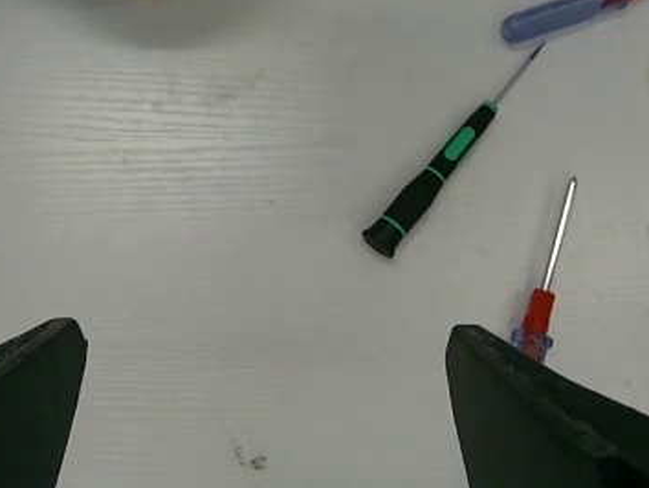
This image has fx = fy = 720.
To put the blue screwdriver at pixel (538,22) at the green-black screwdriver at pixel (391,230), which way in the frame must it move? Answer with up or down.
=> down
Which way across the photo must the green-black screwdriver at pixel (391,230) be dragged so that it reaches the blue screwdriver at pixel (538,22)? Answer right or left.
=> right
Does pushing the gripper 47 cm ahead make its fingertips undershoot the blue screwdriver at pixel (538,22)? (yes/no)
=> no
